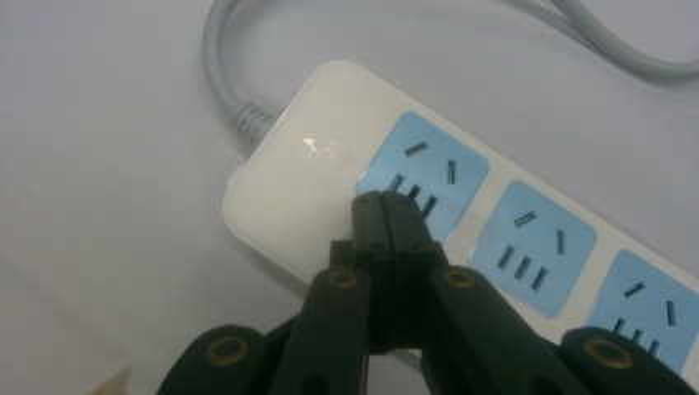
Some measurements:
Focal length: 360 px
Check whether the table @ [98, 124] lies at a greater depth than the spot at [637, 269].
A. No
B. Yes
B.

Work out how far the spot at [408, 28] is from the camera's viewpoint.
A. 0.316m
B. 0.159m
B.

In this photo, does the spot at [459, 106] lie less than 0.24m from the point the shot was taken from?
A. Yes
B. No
A.

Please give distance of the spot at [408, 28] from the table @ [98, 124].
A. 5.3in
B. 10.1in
A.

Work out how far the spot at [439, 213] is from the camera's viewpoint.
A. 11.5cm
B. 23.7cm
A.

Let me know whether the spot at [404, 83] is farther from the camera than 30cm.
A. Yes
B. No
B.

